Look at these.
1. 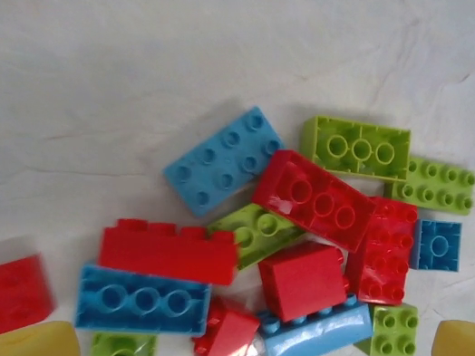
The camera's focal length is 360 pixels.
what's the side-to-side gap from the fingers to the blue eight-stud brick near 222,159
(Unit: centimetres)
left: 1.6 centimeters

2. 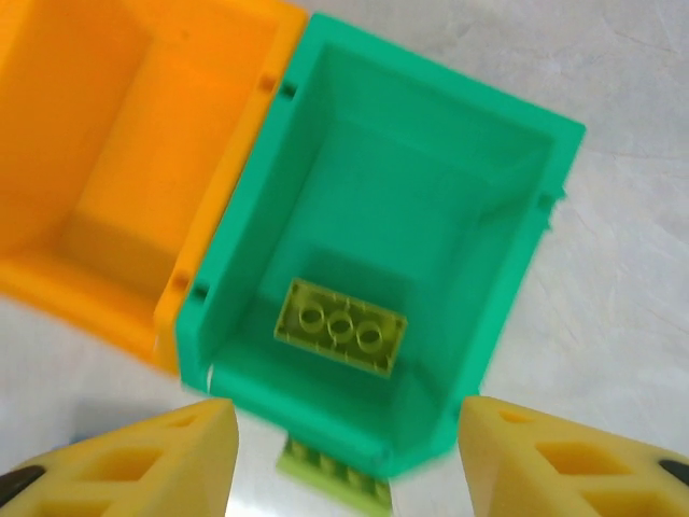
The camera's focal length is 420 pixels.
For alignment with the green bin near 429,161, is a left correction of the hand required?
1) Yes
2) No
2

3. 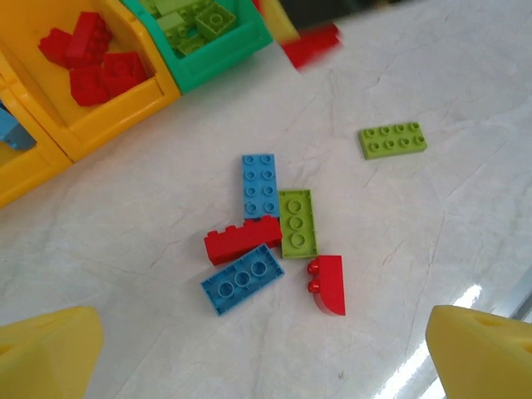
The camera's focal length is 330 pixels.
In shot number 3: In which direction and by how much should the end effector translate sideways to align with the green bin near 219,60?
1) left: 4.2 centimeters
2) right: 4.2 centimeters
1

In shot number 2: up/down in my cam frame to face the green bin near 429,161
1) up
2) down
1

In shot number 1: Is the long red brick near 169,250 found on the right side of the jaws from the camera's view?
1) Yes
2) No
2

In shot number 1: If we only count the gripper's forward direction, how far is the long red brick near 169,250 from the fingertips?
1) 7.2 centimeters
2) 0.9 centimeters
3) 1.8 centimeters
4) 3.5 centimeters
1

